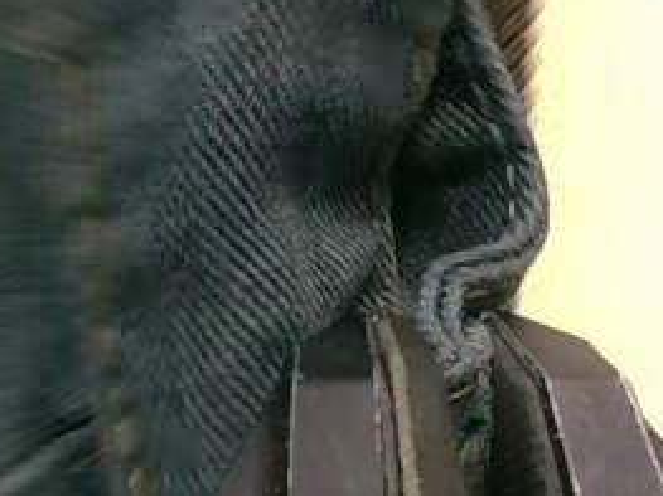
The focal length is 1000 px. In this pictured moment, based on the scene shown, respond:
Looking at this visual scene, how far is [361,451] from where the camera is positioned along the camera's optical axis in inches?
2.67

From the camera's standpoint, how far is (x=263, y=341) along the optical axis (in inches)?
3.76

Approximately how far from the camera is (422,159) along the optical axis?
10.6cm

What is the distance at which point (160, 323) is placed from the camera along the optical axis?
0.326ft

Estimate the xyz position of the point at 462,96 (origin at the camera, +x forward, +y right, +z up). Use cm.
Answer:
(10.6, 1.4, 1.6)

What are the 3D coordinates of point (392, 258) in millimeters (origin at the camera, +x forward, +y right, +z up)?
(101, 6, -1)

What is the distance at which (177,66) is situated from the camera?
0.103 m

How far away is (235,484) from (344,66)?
0.048 metres

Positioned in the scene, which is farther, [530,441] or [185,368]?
[185,368]

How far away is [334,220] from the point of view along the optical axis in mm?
101

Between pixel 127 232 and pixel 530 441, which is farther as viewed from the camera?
pixel 127 232

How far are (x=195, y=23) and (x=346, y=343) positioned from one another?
0.041 meters

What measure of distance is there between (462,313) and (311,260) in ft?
0.056

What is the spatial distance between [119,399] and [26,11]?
0.147 ft

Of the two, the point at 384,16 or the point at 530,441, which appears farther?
the point at 384,16

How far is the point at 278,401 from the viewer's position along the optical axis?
0.247 feet

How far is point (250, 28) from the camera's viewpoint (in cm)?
10.2

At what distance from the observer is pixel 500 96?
0.106 m

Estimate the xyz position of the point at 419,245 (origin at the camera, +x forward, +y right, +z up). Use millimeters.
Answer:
(103, 9, 0)
